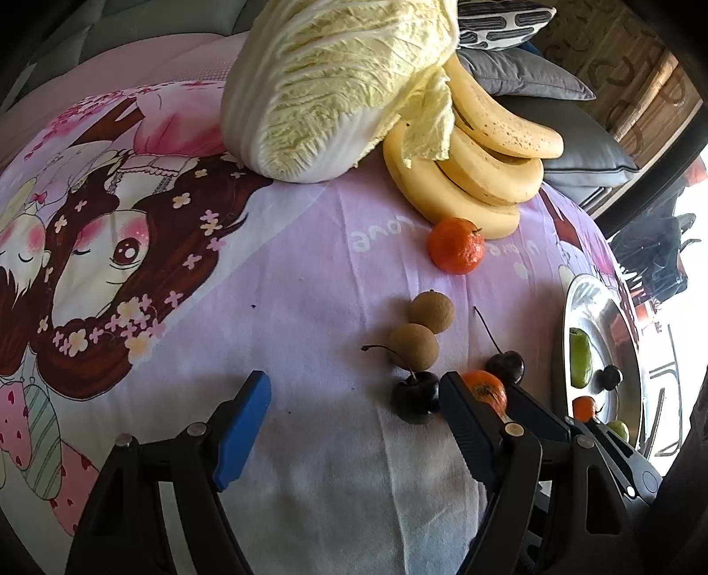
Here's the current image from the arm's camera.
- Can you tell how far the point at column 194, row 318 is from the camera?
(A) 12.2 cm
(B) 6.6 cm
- (A)
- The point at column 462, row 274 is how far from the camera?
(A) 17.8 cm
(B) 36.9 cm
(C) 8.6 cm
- (A)
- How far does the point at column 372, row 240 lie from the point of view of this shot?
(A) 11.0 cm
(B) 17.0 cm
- (B)
